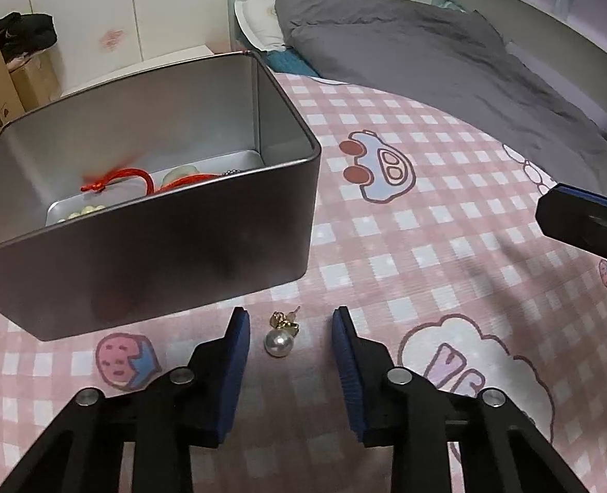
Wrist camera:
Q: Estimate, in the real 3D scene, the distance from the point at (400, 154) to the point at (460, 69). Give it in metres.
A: They're about 0.864 m apart.
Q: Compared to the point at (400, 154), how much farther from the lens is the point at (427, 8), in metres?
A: Roughly 0.788 m farther from the camera.
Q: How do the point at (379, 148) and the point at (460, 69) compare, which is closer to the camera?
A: The nearer one is the point at (379, 148).
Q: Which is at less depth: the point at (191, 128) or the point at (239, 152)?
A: the point at (191, 128)
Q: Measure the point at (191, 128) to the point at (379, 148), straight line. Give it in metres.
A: My estimate is 0.120 m.
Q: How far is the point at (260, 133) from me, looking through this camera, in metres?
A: It's roughly 0.168 m from the lens.
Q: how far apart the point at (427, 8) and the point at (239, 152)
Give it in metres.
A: Roughly 1.352 m.
